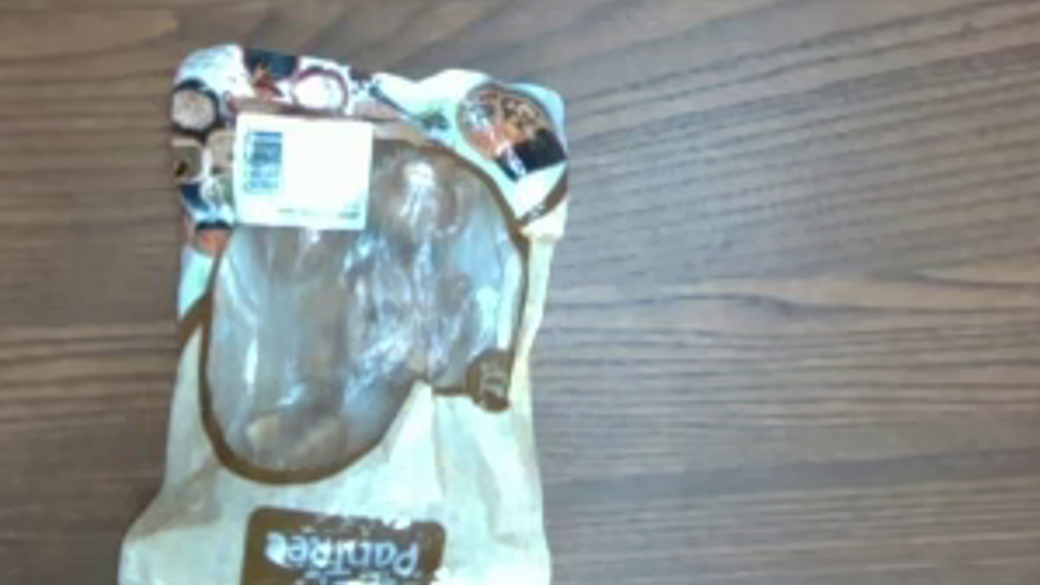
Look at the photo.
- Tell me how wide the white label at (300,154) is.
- About 47 mm.
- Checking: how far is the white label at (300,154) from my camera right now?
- Its depth is about 410 mm.
